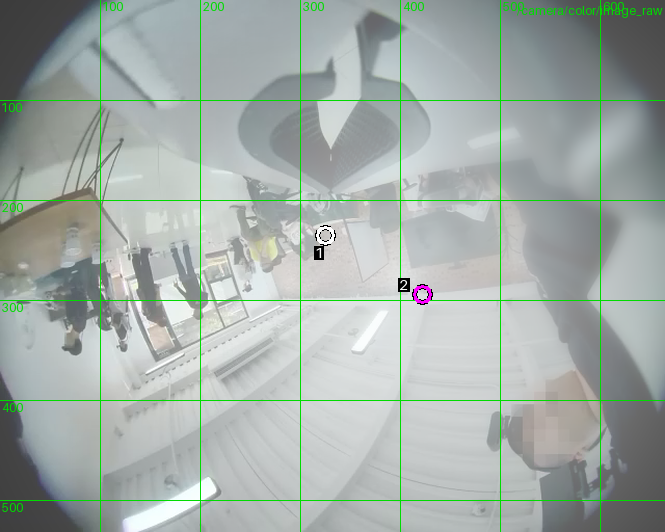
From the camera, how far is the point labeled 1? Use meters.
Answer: It's about 3.96 m away.
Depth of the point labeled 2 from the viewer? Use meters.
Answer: Close to 2.87 m.
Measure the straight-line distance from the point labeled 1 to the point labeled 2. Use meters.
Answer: Roughly 2.64 m.
